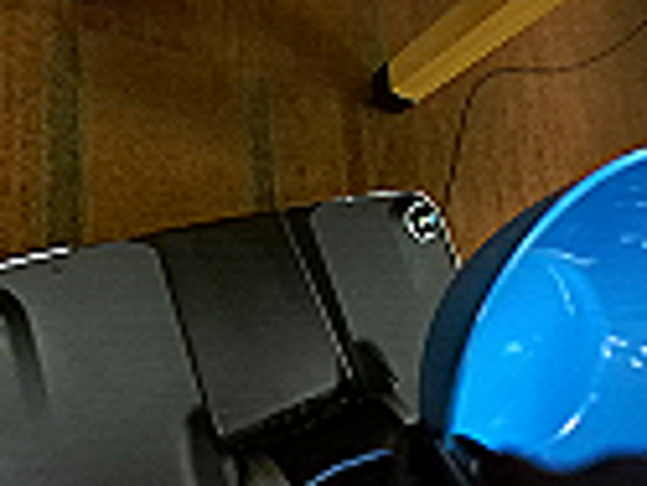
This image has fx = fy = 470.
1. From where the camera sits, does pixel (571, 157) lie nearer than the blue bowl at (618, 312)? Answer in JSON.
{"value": false}
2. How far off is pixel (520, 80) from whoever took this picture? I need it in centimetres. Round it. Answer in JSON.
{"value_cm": 139}
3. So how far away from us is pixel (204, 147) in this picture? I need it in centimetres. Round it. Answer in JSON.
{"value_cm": 85}
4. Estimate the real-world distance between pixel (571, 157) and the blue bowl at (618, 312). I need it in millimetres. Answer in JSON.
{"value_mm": 1377}
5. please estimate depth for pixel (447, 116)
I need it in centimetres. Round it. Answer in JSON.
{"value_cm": 119}
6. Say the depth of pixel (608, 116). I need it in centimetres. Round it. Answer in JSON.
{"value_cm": 152}
